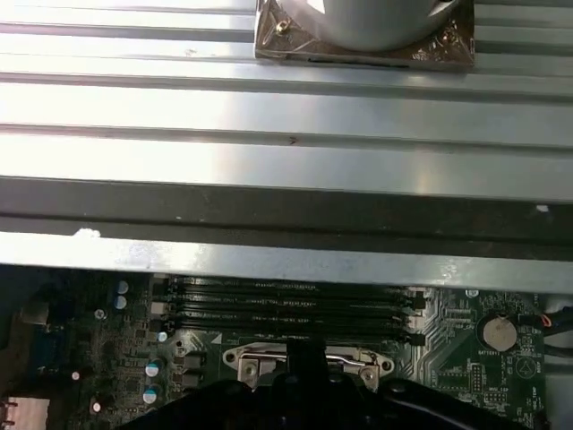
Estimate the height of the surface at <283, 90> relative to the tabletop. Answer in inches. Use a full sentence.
Measured up from the tabletop, the surface at <283, 90> is at 0.0 in.
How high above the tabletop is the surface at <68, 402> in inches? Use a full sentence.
The surface at <68, 402> is 1.0 in above the tabletop.
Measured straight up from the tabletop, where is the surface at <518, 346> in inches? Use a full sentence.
Measured up from the tabletop, the surface at <518, 346> is at 0.7 in.
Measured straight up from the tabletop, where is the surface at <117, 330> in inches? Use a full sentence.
The surface at <117, 330> is 0.6 in above the tabletop.
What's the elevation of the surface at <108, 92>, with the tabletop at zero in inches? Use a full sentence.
The surface at <108, 92> is 0.0 in above the tabletop.
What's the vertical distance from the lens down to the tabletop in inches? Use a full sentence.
The camera is 9.5 in above the tabletop.
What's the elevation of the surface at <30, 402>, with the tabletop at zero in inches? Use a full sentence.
The surface at <30, 402> is 1.7 in above the tabletop.
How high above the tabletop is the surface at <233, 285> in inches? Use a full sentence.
Measured up from the tabletop, the surface at <233, 285> is at 0.9 in.
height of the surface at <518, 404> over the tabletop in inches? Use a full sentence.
Measured up from the tabletop, the surface at <518, 404> is at 0.6 in.
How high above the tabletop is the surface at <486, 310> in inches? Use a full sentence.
Measured up from the tabletop, the surface at <486, 310> is at 0.7 in.
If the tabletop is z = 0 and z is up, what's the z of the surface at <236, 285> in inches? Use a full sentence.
Relative to the tabletop, the height of the surface at <236, 285> is 0.9 in.
